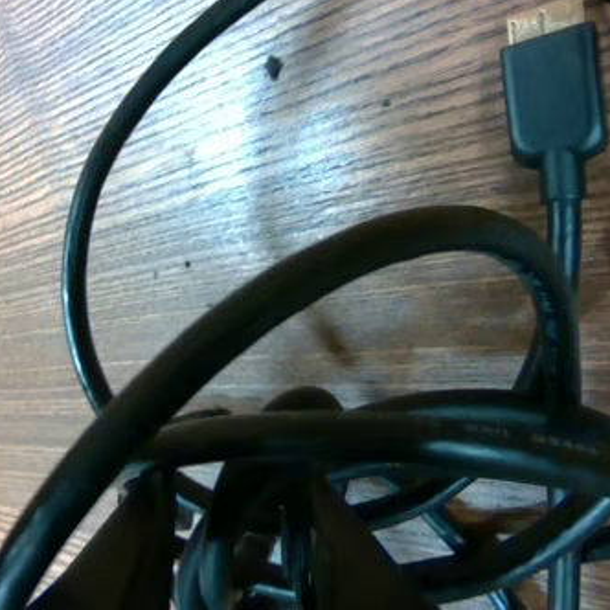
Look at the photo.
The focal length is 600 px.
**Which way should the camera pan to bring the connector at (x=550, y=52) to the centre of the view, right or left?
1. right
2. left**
1.

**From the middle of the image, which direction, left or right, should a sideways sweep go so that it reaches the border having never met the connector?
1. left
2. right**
1.

